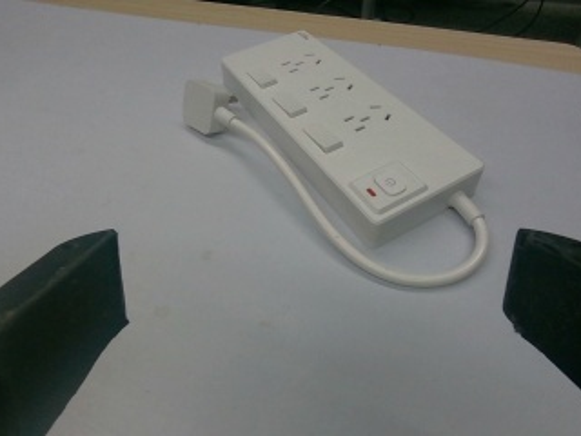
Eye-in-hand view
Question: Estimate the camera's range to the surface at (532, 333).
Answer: about 0.085 m

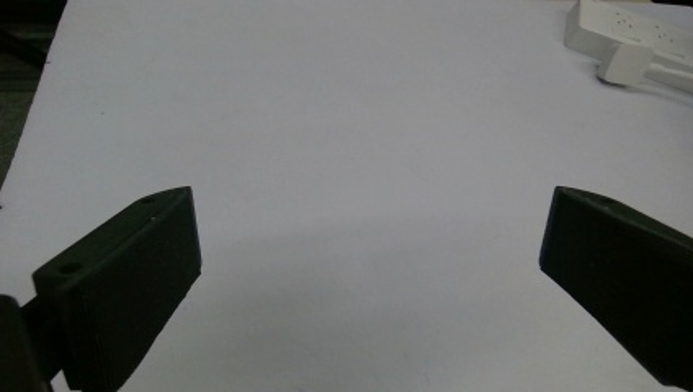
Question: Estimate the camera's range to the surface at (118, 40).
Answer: about 0.265 m

